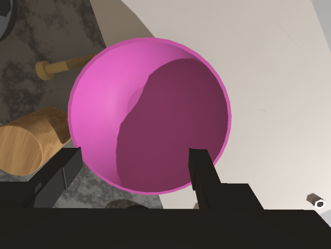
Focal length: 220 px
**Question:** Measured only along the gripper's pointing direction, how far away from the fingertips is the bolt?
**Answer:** Roughly 10.0 centimeters.

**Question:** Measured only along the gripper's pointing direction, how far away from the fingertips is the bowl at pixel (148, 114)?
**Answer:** Roughly 10.8 centimeters.

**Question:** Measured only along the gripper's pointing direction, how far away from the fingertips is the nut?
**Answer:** Roughly 10.4 centimeters.

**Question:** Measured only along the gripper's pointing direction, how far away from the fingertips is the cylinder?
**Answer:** Roughly 4.2 centimeters.

